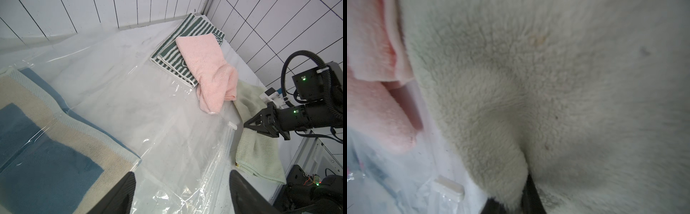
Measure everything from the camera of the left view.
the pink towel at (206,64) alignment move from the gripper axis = Right 11.1 centimetres, up 1.9 centimetres.
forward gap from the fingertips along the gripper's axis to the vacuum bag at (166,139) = 19.2 centimetres.
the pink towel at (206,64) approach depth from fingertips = 38.9 centimetres.
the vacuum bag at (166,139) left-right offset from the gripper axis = Left 2.3 centimetres.
